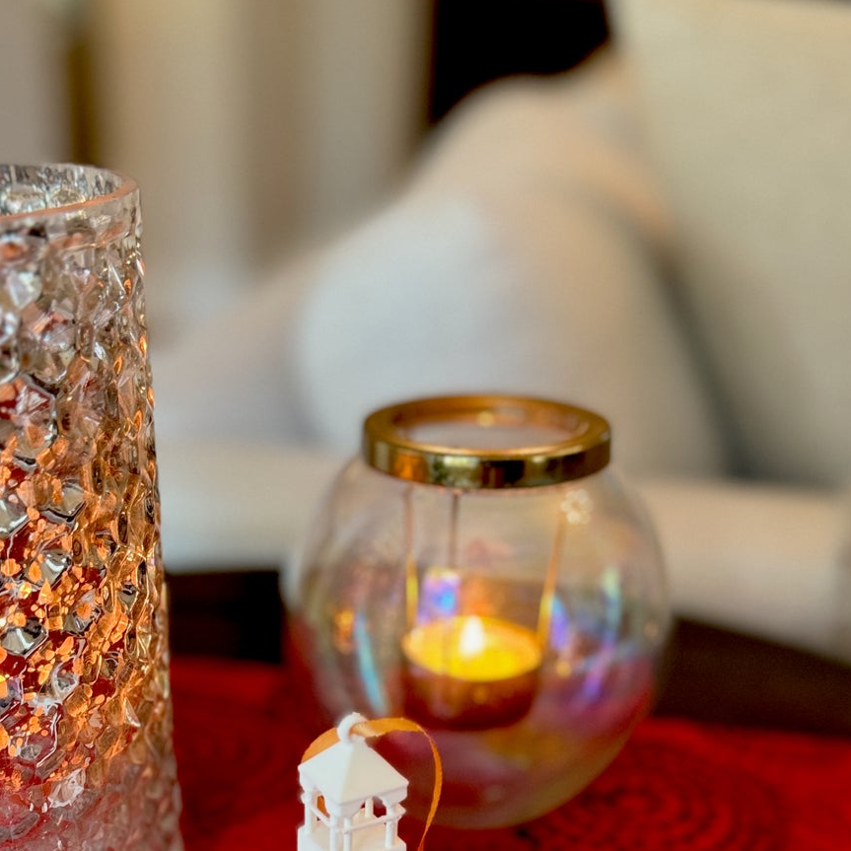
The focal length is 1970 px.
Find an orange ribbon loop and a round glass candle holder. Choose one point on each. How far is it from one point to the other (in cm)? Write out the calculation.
Orange ribbon loop: pixel (375, 733), depth ≈ 43.9 cm
Round glass candle holder: pixel (487, 596), depth ≈ 56.4 cm
Gap across the image ≈ 5.1 cm
Depth gap = 56.4 - 43.9 = 12.5 cm
Straight-line distance = √(gap across the image² + depth gap²) = √(5.1² + 12.5²) = 13.5 cm
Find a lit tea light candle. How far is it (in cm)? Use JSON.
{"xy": [469, 672], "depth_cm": 53.0}
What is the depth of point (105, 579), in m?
0.448
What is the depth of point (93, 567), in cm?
44.3
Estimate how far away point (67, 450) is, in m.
0.430
